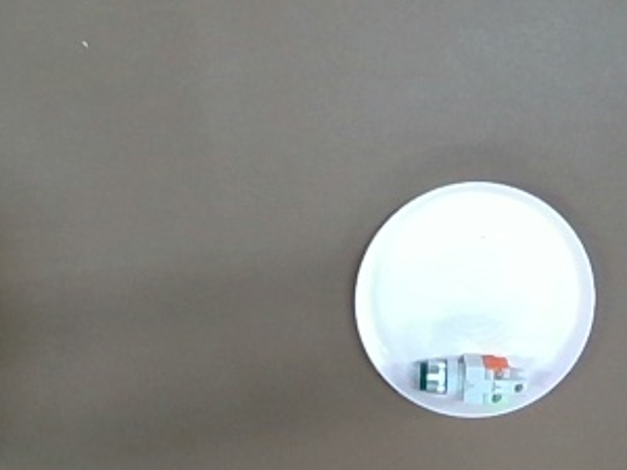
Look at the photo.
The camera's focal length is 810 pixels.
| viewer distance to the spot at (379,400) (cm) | 64.8 |
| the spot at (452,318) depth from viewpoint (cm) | 63.1 |
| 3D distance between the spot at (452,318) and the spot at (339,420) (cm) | 12.5 |
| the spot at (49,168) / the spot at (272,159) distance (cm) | 17.6 |
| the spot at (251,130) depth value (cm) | 63.5 |
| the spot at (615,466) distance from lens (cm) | 63.4 |
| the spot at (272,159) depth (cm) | 63.6 |
